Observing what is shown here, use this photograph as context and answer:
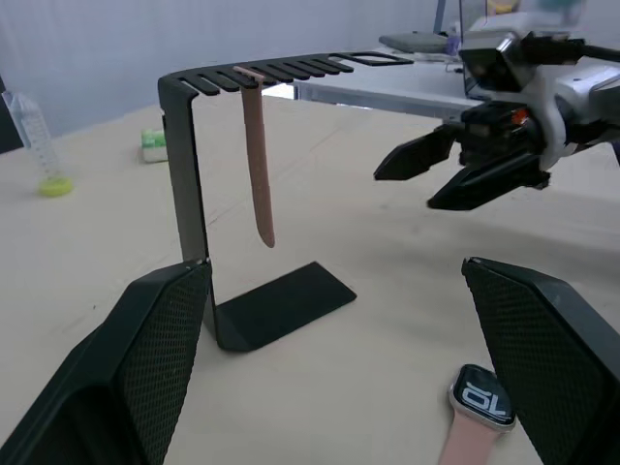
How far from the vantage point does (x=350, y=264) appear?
0.37m

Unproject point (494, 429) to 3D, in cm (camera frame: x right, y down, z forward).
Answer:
(11.3, 12.0, 23.0)

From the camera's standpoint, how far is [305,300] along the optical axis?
0.32 m

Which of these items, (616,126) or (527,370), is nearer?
(527,370)

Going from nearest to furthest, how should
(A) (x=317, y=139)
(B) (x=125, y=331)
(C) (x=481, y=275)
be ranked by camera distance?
(B) (x=125, y=331) → (C) (x=481, y=275) → (A) (x=317, y=139)

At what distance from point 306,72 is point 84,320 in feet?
0.86

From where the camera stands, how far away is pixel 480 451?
0.721 feet

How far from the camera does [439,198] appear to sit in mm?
274

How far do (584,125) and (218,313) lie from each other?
31.4 centimetres

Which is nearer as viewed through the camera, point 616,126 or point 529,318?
point 529,318

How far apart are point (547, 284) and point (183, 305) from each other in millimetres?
74

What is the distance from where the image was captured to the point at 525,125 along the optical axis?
0.901ft

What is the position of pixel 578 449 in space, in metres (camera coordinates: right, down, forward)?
(0.045, 0.036, 0.063)

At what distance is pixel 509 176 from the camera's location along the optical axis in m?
0.27

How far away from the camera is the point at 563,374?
6.5cm

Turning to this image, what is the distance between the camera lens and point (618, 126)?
0.28m

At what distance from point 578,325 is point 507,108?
0.26 m

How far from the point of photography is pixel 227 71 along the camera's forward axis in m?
0.20

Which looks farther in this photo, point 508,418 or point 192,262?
point 508,418

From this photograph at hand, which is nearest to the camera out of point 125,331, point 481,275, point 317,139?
point 125,331

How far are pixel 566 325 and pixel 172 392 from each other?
0.240ft

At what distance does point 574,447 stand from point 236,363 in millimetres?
237

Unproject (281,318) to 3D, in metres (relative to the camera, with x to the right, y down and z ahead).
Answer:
(-0.021, 0.068, 0.307)
